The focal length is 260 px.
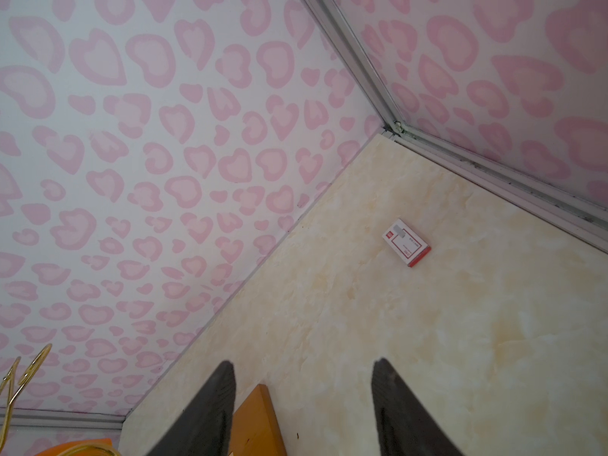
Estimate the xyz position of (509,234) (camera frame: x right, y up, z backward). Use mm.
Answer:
(251, -7, -315)

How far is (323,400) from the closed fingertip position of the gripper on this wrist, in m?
0.35

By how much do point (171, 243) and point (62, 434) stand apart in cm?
69.5

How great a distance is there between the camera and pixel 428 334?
1.073 ft

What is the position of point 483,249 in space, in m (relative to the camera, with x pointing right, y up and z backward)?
(0.228, -0.026, -0.327)

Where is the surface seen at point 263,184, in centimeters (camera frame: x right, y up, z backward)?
(-9.4, 9.3, -58.7)

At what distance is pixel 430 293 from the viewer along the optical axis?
0.35m

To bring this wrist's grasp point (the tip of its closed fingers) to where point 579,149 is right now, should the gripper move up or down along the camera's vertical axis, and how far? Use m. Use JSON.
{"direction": "up", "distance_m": 0.129}

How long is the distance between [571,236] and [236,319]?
61.1cm

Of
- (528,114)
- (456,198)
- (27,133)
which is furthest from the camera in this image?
(27,133)

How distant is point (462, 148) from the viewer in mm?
468

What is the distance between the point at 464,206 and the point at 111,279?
28.84 inches

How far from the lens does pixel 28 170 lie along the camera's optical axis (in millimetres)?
443

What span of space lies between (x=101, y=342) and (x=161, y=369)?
19.9 cm

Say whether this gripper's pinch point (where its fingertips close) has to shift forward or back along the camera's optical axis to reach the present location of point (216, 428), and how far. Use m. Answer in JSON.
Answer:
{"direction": "back", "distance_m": 0.020}

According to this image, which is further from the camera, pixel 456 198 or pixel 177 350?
pixel 177 350

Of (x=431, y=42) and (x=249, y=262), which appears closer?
(x=431, y=42)

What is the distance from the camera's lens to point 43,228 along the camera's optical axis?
0.50m

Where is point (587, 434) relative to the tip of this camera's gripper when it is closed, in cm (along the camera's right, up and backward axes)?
(23.6, -10.9, -11.9)

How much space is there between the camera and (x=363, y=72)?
1.645 ft

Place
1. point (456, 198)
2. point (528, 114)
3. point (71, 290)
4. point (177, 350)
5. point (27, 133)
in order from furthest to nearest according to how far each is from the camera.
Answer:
1. point (177, 350)
2. point (71, 290)
3. point (27, 133)
4. point (456, 198)
5. point (528, 114)

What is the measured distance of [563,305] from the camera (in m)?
0.26

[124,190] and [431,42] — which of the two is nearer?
[431,42]

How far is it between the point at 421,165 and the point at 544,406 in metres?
0.33

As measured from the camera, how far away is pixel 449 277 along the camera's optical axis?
0.34 metres

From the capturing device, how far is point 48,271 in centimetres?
53.9

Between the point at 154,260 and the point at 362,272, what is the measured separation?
487 mm
